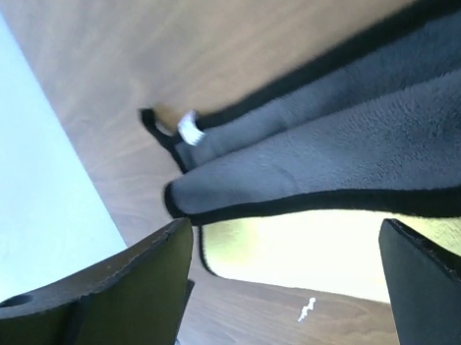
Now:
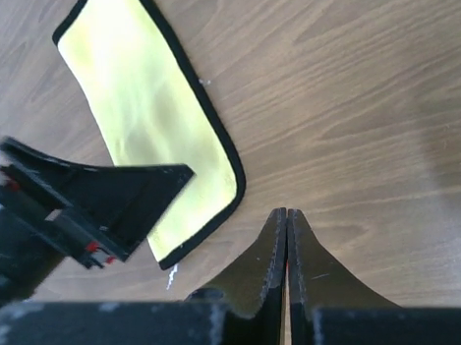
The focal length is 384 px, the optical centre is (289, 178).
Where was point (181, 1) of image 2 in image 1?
out of view
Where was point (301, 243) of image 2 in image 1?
on the gripper
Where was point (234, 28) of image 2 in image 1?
out of view
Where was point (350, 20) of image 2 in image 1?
out of view
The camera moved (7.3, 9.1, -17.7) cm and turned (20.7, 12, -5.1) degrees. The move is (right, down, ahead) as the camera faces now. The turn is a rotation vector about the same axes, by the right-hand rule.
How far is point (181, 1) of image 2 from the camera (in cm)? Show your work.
Match in image 1: out of view, so can't triangulate
Estimated depth ≈ 36.9 cm
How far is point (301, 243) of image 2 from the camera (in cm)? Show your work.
Match in image 1: it moves with the camera, so can't triangulate
Estimated depth ≈ 10.5 cm
